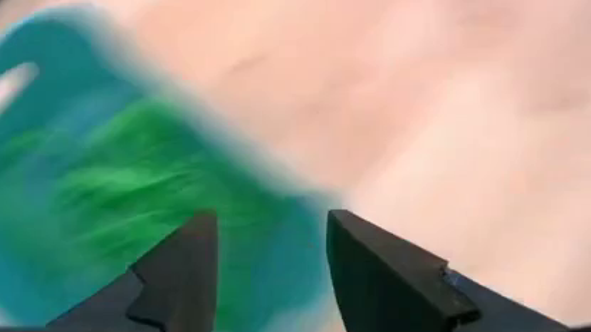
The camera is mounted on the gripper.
Sideways adjustment for the teal basket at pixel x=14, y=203? A rough figure will do. Use a full sentence.
=> The side offset from the fingertips to the teal basket works out to 4 in to the left.
From the fingertips, how far forward (along the gripper axis) is the teal basket? A rough figure will do. Use a full sentence.
=> Along where the gripper points, the separation between its tips and the teal basket is 4 in.
